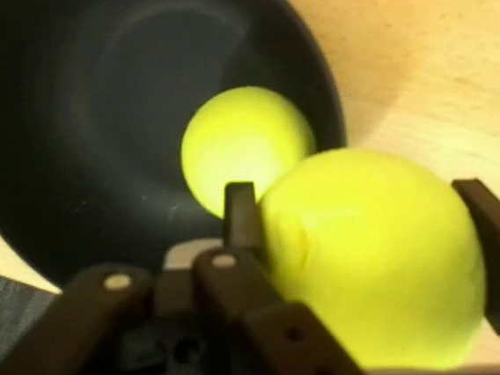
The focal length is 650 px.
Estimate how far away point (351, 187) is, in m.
0.14
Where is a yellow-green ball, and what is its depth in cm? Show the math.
Pixel: (246, 139)
Opposite edges: (188, 186), (289, 102)
Apparent size = √((289 − 188)² + (186 − 102)²) = 131 px
Real size ≈ 5.5 cm
Depth = focal length × real size / apparent size = 650 × 5.5 / 131 = 27.3 cm
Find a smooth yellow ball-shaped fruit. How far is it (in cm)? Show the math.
Pixel: (376, 256)
Opposite edges: (268, 259), (481, 259)
Apparent size = 481 − 268 = 213 px
Real size ≈ 4.7 cm
Depth = focal length × real size / apparent size = 650 × 4.7 / 213 = 14.3 cm
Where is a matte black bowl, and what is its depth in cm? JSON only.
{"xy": [125, 23], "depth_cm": 30.9}
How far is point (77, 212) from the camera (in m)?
0.32
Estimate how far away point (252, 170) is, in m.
0.26
